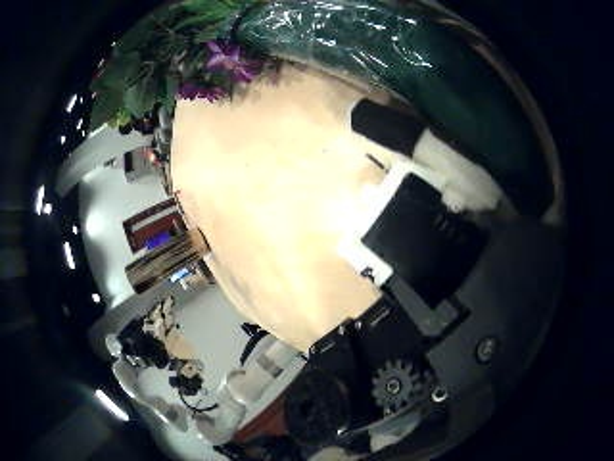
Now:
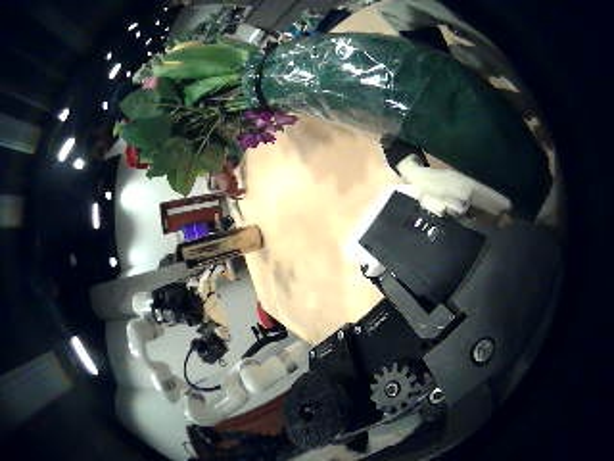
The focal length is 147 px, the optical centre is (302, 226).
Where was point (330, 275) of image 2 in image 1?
[273, 297]
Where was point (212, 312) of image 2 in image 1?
[175, 348]
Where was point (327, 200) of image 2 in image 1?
[235, 204]
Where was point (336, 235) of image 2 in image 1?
[260, 251]
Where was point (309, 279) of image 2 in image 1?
[257, 297]
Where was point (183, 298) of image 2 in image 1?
[144, 344]
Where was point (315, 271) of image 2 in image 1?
[258, 291]
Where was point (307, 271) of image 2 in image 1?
[251, 290]
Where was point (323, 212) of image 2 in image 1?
[237, 220]
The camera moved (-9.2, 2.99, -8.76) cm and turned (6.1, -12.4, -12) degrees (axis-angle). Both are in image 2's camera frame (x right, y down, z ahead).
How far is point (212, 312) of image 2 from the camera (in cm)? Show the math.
Same point in image 1: (175, 348)
Lens distortion: too large to triangulate
Depth by eye ≈ 33.3 cm
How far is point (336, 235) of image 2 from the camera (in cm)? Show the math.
Same point in image 1: (260, 251)
Lens distortion: small
With the camera's turn undone = (260, 251) rotated by (-6.1, 12.4, 12) degrees = (286, 260)
Shift in x = 286 − 336 = -50 px
Pixels from centre = 286 − 302 = -16 px
Depth = (focal length × move right − pixels from centre × move ahead) / shift = (147 × (-9.2) − (-16) × (-8.76)) / (-50) = (-1352.4 − 140.16) / (-50) = -1492.56 / (-50) = 29.9 cm
